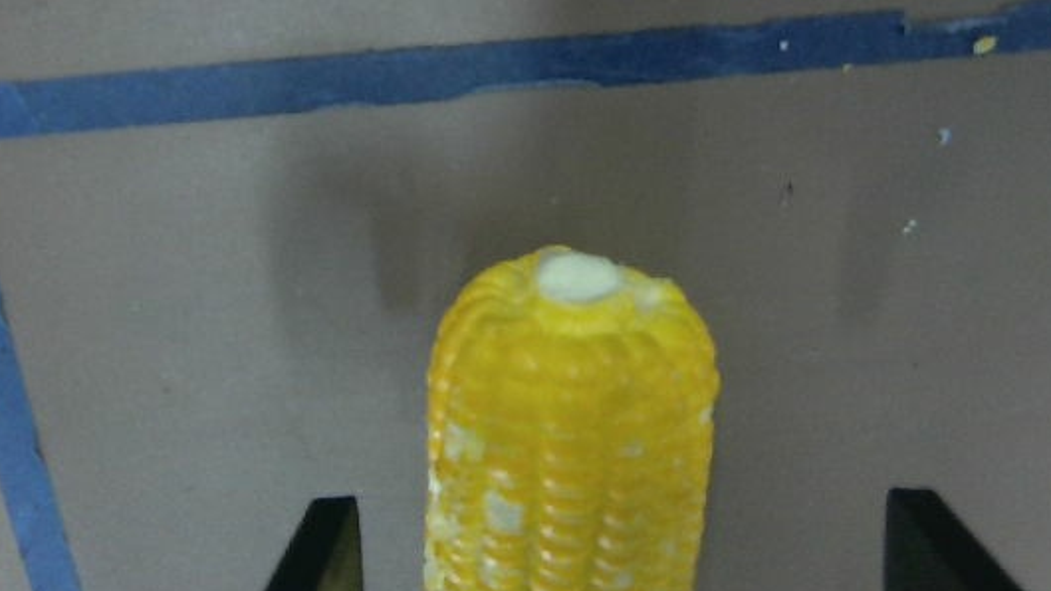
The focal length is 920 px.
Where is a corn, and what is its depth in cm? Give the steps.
Pixel: (572, 371)
Edge pixels: (429, 454), (708, 461)
Size in pixels = sqrt((708 - 429)^2 + (461 - 454)^2) = 279 px
Real size: about 4.5 cm
Depth = focal length * real size / size in pixels = 920 * 4.5 / 279 = 14.8 cm
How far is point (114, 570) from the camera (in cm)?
19.3
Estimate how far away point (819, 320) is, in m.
0.19
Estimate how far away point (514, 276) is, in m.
0.15
